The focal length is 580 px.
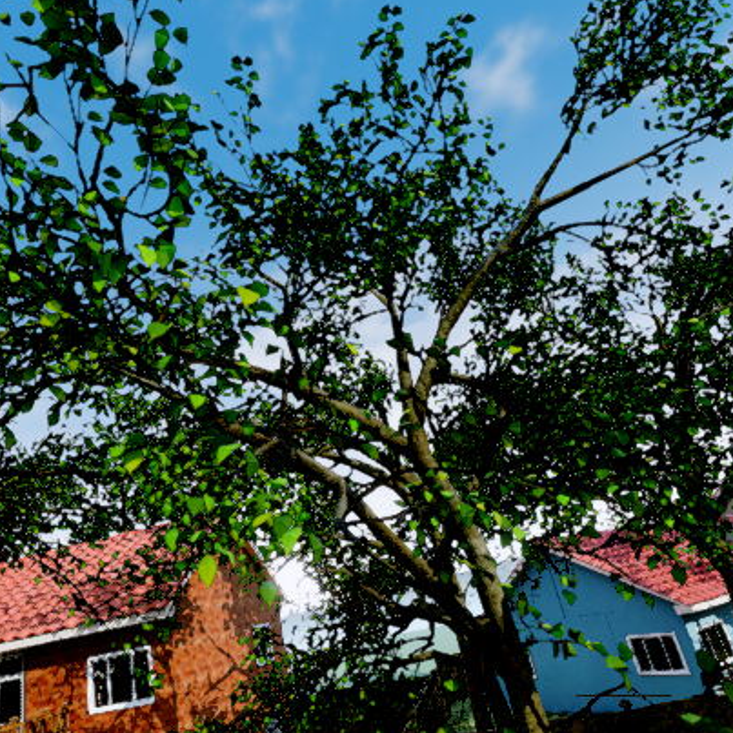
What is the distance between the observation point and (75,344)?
4262 millimetres

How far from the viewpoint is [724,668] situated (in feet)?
69.9

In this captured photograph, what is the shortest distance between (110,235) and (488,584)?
771cm

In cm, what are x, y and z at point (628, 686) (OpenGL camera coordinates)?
(116, -145, -276)

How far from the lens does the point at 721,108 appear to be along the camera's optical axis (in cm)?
939

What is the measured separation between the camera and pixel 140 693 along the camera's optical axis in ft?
54.8

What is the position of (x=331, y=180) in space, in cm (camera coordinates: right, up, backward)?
(-54, 257, -805)

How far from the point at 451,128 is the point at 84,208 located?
464cm

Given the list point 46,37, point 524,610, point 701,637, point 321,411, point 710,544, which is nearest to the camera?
point 46,37

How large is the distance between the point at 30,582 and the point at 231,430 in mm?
18718

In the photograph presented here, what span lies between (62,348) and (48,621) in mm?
15477

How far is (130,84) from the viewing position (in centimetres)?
314

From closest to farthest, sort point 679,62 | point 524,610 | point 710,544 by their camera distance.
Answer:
1. point 524,610
2. point 679,62
3. point 710,544

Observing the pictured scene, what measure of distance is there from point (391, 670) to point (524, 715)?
220 cm

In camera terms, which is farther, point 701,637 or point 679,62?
point 701,637

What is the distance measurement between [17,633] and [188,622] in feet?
15.6

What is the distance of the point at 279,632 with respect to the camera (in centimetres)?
2411

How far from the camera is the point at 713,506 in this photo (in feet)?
23.9

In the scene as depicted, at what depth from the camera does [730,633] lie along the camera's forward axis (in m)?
23.6

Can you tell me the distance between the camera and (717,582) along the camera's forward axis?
24.5 metres

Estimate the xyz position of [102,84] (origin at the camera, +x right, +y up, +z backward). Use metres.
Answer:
(-1.41, 1.49, -2.96)

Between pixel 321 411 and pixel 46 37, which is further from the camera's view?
pixel 321 411

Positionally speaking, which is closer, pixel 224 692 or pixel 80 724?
pixel 80 724
